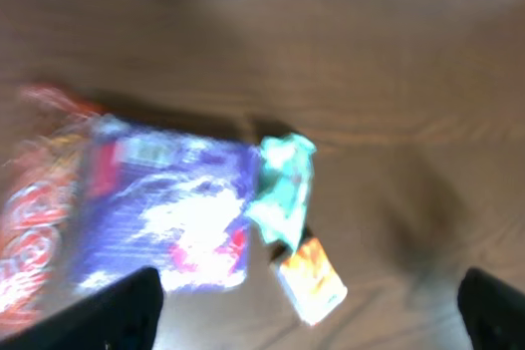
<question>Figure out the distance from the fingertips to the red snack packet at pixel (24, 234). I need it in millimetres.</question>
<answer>247 mm</answer>
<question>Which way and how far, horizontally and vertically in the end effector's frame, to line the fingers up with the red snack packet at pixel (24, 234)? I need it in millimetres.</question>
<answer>left 206 mm and down 71 mm</answer>
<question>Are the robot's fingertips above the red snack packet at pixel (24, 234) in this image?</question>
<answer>no</answer>
